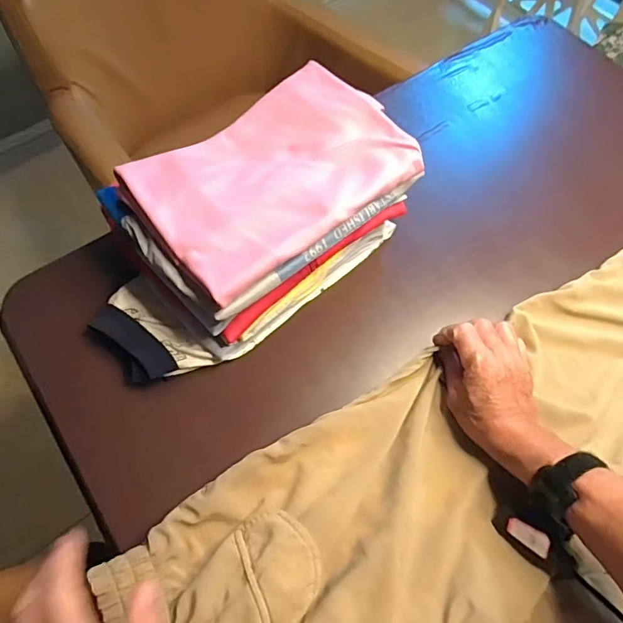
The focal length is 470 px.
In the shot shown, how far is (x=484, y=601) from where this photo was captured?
0.42m

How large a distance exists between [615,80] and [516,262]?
412mm

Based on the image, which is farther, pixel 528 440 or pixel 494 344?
pixel 494 344

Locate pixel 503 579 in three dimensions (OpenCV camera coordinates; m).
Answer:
(0.173, 0.241, 0.426)

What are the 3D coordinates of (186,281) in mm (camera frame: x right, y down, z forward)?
(-124, -30, 469)

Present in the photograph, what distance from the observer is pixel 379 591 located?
1.343ft

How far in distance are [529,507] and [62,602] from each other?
37.8cm

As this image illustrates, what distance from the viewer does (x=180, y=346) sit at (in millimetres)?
514

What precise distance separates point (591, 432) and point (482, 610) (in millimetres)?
205

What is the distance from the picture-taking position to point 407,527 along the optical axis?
44.2 cm

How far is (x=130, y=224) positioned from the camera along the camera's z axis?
1.615 feet

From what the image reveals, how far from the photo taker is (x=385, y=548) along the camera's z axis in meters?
0.43

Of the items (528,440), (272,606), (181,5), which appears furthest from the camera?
(181,5)

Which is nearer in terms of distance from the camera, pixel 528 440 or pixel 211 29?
pixel 528 440

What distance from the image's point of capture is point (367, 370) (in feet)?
1.76

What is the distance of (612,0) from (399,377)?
2121mm

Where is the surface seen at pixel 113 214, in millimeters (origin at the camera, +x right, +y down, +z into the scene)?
(-218, -107, 520)

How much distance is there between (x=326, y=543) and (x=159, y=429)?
205mm

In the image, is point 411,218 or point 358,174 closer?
point 358,174

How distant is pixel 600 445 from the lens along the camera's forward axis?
1.586 feet

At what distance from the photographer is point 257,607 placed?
0.38 metres

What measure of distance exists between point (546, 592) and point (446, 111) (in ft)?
2.10

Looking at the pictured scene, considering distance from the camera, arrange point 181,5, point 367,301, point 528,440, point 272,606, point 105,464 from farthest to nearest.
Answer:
1. point 181,5
2. point 367,301
3. point 105,464
4. point 528,440
5. point 272,606
